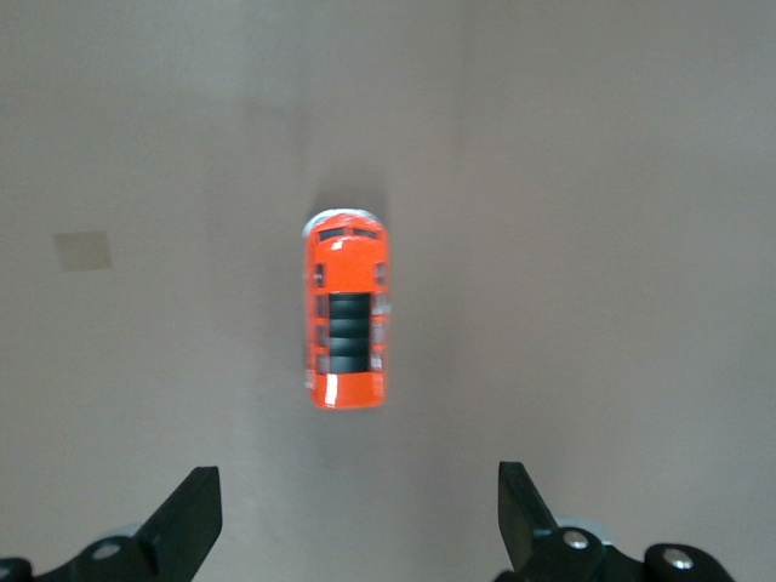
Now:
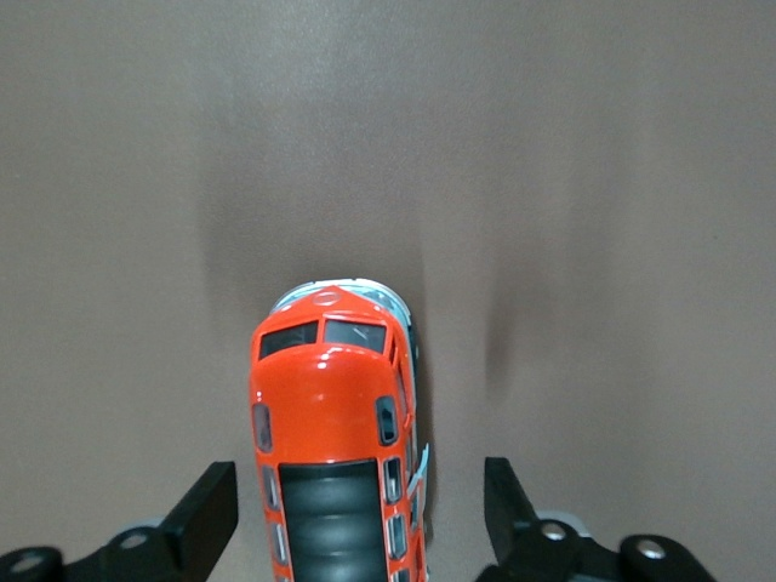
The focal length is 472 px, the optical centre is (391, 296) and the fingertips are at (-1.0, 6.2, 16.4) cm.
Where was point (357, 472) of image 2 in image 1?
[363, 298]
